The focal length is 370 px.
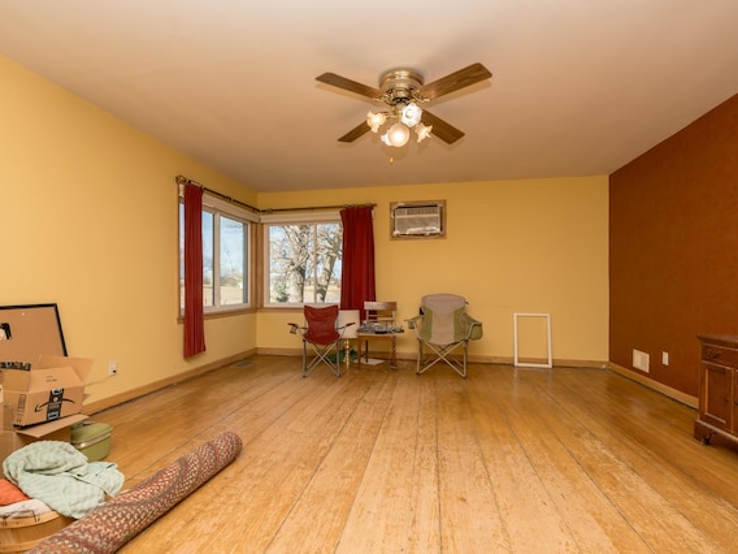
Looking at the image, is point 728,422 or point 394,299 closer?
point 728,422

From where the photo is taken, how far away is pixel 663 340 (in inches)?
140

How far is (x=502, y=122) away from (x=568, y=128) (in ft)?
2.02

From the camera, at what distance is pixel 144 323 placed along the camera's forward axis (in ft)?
10.7

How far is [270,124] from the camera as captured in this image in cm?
309

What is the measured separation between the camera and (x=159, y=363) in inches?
135

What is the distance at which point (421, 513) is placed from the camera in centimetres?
165

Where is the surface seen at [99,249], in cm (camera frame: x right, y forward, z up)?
(-211, 283, 22)

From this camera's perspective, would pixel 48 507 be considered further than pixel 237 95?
No

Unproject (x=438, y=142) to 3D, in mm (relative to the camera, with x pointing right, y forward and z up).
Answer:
(650, 3560, 1271)

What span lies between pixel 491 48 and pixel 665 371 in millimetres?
3220

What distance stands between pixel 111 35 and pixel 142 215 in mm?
1631

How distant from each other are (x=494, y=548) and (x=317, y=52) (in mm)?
2538

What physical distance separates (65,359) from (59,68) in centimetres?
180

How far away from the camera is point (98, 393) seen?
2.78m

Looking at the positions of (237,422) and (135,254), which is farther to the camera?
(135,254)

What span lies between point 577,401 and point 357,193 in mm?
3500

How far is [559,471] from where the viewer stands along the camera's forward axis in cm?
205

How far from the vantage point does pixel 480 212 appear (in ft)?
16.1

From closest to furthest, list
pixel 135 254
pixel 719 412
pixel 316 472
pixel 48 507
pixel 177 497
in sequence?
pixel 48 507
pixel 177 497
pixel 316 472
pixel 719 412
pixel 135 254

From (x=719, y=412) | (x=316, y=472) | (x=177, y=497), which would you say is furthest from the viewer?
(x=719, y=412)

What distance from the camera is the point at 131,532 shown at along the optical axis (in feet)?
4.58

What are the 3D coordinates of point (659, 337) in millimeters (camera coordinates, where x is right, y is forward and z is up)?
(2712, 3614, -565)
